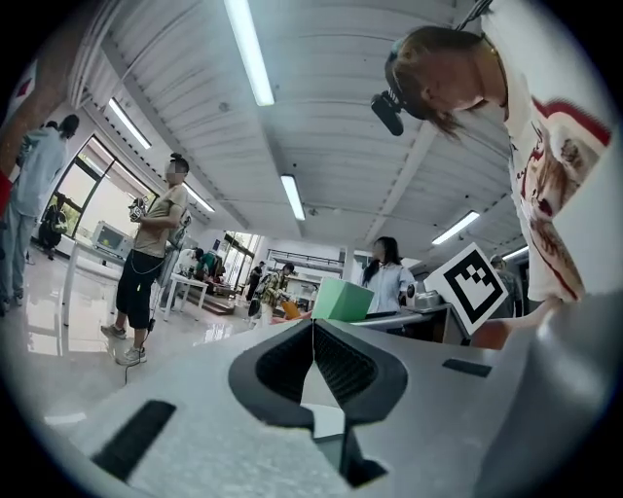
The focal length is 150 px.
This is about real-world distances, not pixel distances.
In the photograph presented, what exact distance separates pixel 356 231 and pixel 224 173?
3.506 metres

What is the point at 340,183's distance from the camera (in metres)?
2.438

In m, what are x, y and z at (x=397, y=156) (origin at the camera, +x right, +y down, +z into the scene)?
(1.192, -1.273, 1.677)

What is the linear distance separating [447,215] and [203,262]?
7418mm

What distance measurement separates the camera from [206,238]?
4.837m

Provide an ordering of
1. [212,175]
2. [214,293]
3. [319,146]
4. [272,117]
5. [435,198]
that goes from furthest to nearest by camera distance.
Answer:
[214,293], [212,175], [435,198], [319,146], [272,117]

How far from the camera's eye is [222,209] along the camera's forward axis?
3.949m

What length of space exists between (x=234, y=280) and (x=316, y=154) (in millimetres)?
5264

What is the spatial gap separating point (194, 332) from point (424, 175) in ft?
14.429

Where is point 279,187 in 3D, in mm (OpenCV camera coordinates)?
(-641, -1223, 2813)

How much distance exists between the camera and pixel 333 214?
3357mm

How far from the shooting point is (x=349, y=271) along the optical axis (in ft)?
13.020

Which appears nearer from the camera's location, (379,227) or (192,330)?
(192,330)

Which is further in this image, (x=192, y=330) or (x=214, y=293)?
(x=214, y=293)

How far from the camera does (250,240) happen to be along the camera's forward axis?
17.479ft

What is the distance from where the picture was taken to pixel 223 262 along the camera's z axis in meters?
5.260

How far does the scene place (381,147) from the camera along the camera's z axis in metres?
1.638
